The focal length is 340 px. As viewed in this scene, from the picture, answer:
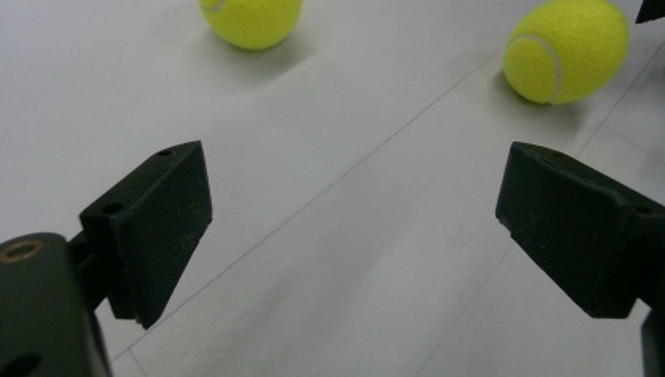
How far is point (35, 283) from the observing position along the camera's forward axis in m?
0.054

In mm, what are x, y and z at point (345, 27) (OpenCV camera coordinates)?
(12, -123, 259)

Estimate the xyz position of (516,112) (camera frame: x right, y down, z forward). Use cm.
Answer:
(13.0, -5.3, 23.7)

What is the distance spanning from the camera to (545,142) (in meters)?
0.225

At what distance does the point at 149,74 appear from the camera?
0.212 meters

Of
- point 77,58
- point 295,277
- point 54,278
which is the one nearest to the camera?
point 54,278

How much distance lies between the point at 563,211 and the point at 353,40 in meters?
0.214

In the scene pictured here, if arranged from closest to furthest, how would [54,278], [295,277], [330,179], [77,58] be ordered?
[54,278] < [295,277] < [330,179] < [77,58]

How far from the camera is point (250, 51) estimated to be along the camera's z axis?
232 mm

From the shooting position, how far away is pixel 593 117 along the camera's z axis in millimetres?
245

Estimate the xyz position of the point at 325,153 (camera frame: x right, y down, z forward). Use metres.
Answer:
(-0.003, -0.020, 0.197)

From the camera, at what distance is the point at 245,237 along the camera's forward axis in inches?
6.50

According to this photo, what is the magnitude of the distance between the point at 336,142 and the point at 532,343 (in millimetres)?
142

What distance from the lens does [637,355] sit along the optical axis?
161 millimetres

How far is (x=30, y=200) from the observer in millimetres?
162

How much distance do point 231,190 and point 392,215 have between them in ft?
0.283

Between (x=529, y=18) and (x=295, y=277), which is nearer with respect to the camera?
(x=295, y=277)

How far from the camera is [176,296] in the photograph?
14.8 cm

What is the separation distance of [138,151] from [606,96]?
0.328 metres

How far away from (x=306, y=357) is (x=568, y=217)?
4.44 inches

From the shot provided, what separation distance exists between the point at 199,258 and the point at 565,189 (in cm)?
14.3

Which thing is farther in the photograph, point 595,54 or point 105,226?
point 595,54
